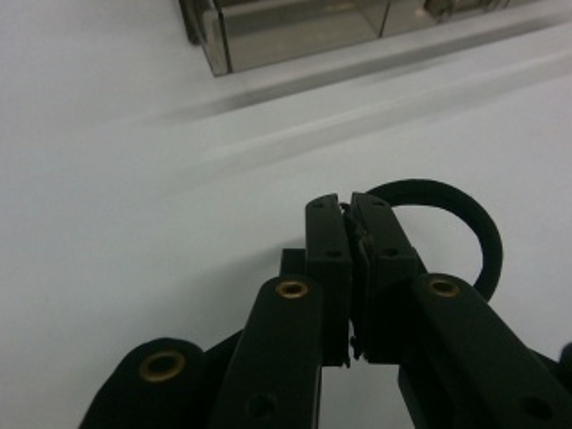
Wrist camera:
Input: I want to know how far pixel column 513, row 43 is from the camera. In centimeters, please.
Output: 22.4 centimeters
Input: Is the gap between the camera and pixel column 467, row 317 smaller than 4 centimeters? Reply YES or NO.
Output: NO
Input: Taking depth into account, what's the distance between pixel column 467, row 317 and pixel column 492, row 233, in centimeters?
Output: 7.0 centimeters
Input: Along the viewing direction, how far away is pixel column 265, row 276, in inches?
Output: 6.2 inches
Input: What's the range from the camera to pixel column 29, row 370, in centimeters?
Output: 14.1 centimeters
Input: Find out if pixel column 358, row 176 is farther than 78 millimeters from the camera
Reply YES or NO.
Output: YES
